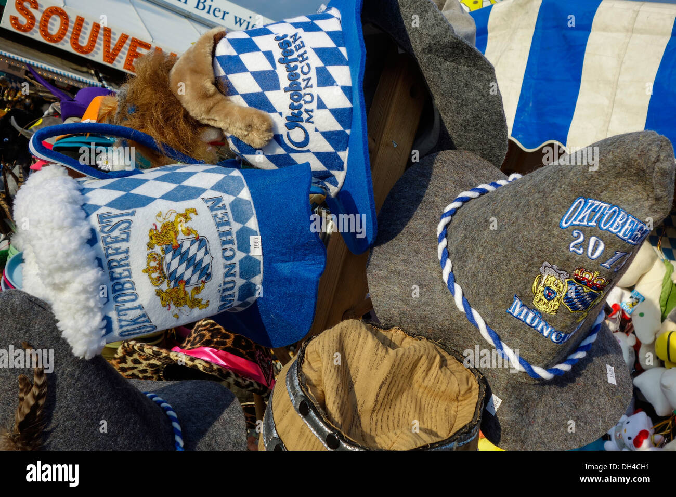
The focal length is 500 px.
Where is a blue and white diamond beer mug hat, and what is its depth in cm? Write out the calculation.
Location: (171, 251)
Endpoints: (14, 240), (325, 256)
Span in the image = sqrt((325 - 14)^2 + (256 - 240)^2) = 311 px
Physical span: about 31.0 cm
Distance = focal length * physical span / span in the image = 500 * 31.0 / 311 = 49.8 cm
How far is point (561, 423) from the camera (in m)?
0.528
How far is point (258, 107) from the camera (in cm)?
56.0
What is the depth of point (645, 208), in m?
0.406
